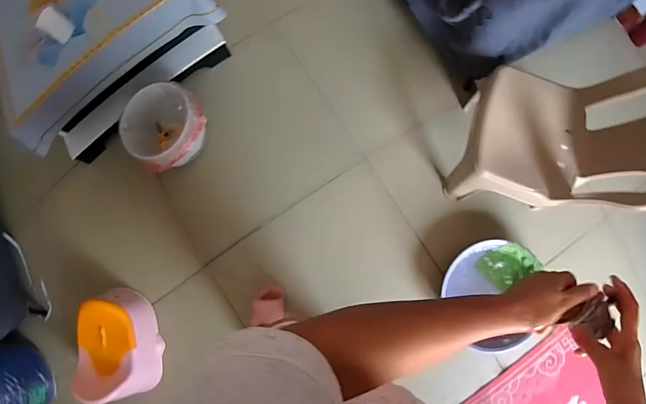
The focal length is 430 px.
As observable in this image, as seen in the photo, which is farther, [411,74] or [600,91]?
[411,74]

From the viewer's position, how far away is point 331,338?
0.32m

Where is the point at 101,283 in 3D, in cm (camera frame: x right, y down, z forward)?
(-87.9, 29.8, 151.0)

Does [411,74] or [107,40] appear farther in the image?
[411,74]

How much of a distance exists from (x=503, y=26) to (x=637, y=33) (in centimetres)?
99.3

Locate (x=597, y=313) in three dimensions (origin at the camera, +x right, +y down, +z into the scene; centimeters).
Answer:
(31.3, 12.4, 40.8)

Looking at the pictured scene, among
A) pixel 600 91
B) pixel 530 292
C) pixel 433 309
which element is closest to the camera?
pixel 433 309

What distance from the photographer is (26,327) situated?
1324 millimetres

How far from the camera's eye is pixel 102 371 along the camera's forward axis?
115.1 cm

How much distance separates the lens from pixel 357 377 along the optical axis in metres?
0.33

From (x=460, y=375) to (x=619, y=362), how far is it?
96.6cm

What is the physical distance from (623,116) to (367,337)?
0.90 m

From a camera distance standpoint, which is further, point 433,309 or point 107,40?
point 107,40

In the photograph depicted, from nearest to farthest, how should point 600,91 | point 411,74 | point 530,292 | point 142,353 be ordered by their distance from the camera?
point 530,292
point 600,91
point 142,353
point 411,74

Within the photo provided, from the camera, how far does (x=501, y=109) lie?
40.02 inches

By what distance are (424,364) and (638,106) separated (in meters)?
0.86

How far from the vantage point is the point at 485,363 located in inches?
48.21

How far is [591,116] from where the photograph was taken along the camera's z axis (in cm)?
95.2

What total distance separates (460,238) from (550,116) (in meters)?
0.47

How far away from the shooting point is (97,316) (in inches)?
46.37

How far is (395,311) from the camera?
1.122ft

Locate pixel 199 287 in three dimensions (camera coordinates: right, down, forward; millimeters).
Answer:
(-406, 270, 1346)

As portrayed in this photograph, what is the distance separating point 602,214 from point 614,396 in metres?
1.13
